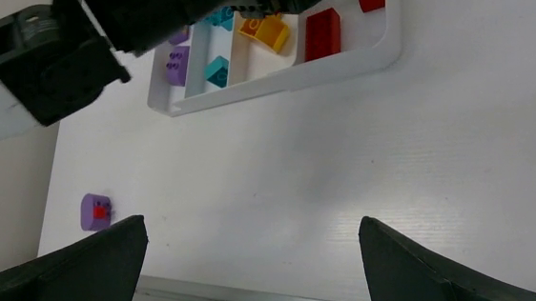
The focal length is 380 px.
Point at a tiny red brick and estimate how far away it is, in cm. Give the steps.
Pixel: (321, 24)
Endpoints: (306, 34), (340, 34)
Apparent span = 340 - 306 = 34 px
True span ~ 3.7 cm
Depth = focal length * true span / apparent span = 380 * 3.7 / 34 = 41.4 cm
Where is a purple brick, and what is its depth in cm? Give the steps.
Pixel: (177, 57)
Endpoints: (174, 85), (179, 47)
Apparent span = sqrt((179 - 174)**2 + (85 - 47)**2) = 38 px
True span ~ 5.6 cm
Depth = focal length * true span / apparent span = 380 * 5.6 / 38 = 56.0 cm
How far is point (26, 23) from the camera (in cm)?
25.9
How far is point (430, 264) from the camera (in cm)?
9.4
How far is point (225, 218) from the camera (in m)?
0.464
